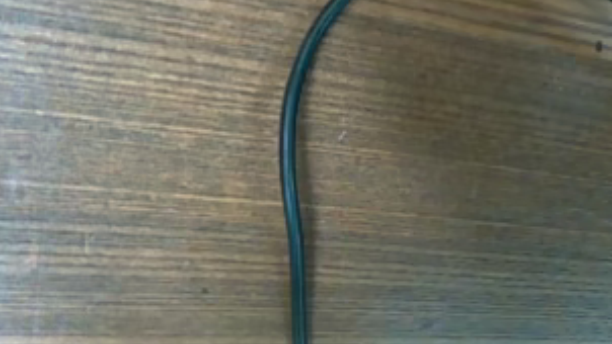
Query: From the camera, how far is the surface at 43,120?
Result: 14.1 cm
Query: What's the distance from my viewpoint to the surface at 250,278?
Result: 15.8 cm
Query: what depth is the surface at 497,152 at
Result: 16.1 cm
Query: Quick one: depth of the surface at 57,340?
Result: 15.4 cm
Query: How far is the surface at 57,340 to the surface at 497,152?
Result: 10.9 cm
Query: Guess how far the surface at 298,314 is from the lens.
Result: 16.1 cm
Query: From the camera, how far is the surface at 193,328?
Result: 15.9 cm
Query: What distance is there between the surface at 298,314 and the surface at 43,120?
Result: 7.0 cm
